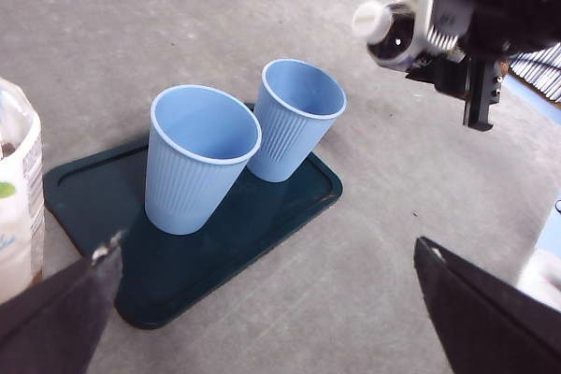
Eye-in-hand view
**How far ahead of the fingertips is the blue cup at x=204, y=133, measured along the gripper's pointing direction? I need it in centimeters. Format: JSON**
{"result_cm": 25.0}

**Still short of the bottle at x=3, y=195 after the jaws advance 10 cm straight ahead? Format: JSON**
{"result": false}

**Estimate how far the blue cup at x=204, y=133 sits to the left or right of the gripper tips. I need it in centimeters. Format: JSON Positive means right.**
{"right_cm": -5.8}

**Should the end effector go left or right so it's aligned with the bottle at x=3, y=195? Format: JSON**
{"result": "left"}

